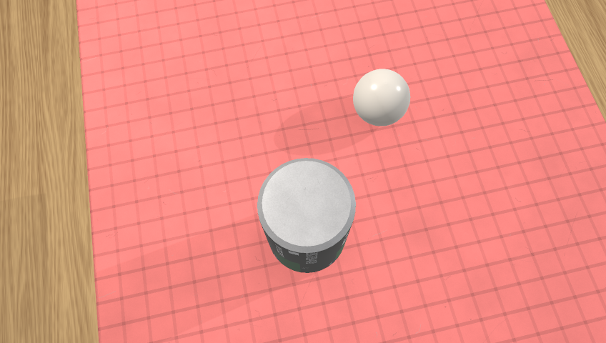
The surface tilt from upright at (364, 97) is 40°.
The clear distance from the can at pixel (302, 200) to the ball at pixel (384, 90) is 87 mm.
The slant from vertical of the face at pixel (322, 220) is 90°.
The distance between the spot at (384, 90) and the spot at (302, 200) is 155 mm.
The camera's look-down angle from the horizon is 70°.
